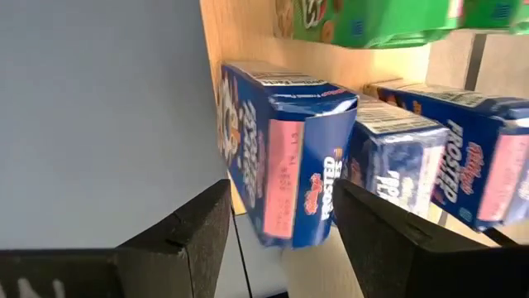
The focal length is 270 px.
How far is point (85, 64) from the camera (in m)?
0.220
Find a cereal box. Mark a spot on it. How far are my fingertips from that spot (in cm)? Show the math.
Where the fingertips would meet: pixel (288, 193), depth ~ 10.9 cm
Cereal box: pixel (480, 193), depth ~ 15.5 cm
Ahead = object depth - fingertip depth = 15.5 - 10.9 = 4.6 cm
Right of the fingertips ~ 11.7 cm
Down from the fingertips ~ 0.8 cm
Distance = sqrt(ahead**2 + right**2 + down**2) = sqrt(4.6**2 + 11.7**2 + 0.8**2) = 12.6 cm
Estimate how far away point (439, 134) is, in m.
0.128
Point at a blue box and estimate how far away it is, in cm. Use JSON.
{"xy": [397, 141], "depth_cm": 12.3}
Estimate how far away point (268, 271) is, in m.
0.359
